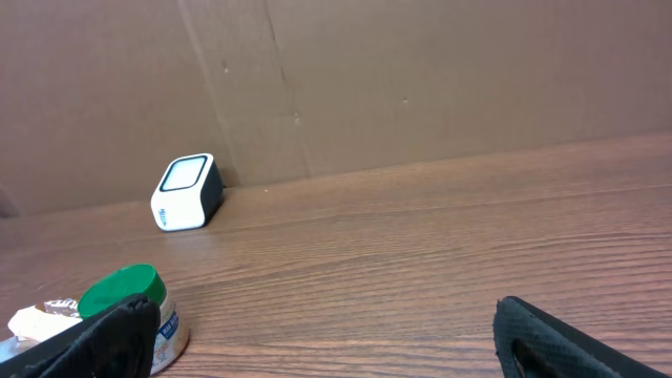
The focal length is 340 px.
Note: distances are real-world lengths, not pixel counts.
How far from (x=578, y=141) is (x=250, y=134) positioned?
568mm

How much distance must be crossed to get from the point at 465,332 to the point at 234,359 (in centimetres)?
20.8

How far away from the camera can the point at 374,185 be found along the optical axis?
57.0 cm

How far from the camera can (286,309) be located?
0.357 m

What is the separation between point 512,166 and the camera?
0.530 metres

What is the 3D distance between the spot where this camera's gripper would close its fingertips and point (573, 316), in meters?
0.282

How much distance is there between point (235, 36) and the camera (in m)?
0.565

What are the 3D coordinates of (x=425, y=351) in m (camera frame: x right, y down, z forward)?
(0.076, 0.135, 0.279)

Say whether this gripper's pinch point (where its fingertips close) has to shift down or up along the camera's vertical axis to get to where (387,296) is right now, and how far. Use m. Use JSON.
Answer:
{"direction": "down", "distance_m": 0.075}

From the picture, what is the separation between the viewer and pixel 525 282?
321 millimetres

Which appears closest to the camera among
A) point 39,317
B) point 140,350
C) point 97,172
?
point 140,350

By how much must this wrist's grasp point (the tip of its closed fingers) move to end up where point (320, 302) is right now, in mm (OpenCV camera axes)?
(-13, 85, 260)

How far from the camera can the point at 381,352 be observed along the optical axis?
0.944 ft

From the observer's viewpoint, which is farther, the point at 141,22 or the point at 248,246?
the point at 141,22

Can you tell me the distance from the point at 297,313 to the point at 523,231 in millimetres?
269

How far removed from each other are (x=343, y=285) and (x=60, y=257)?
0.512 m

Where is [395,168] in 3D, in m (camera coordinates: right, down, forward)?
(0.112, -0.034, 0.612)

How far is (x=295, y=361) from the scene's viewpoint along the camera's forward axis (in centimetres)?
29.7

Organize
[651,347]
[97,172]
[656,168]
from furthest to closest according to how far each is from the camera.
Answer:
[97,172] > [656,168] > [651,347]

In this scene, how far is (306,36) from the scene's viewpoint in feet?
1.804

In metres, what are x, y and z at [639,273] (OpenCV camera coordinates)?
(0.276, 0.077, 0.303)

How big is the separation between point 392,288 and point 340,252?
91 mm

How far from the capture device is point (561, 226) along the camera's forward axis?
38.3 cm

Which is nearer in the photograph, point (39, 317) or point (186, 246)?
point (39, 317)

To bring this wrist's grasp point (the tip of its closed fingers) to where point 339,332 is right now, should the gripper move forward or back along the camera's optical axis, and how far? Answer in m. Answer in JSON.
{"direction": "forward", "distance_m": 0.220}

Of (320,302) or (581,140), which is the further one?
(581,140)

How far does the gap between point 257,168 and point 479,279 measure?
0.464 metres
